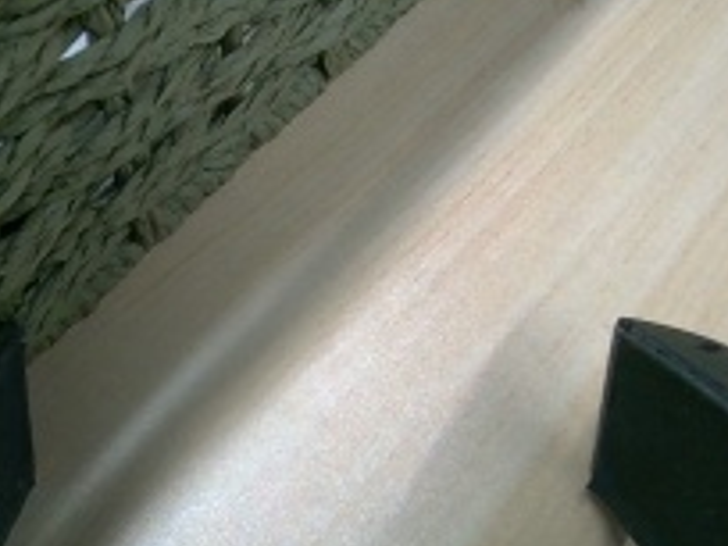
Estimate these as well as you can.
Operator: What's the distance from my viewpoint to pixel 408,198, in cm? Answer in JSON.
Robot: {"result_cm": 13.0}
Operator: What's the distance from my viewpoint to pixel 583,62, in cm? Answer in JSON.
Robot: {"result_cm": 15.3}
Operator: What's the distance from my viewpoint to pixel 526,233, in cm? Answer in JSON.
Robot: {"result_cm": 13.0}
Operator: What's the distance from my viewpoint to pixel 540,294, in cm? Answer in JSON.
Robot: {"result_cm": 12.4}
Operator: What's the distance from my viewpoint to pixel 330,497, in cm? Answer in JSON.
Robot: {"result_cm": 10.1}
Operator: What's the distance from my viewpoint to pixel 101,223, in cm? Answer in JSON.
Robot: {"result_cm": 9.1}
